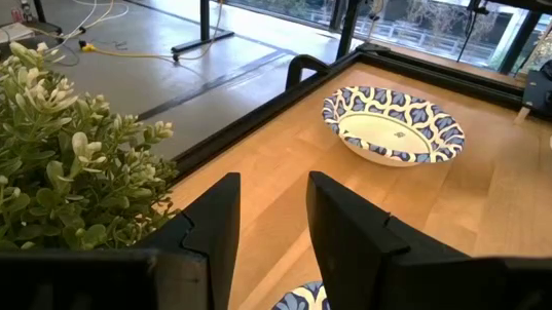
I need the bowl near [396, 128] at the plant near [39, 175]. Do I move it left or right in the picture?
Left
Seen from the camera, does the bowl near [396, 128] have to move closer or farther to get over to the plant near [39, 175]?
Closer
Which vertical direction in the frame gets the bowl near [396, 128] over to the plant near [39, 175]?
Down
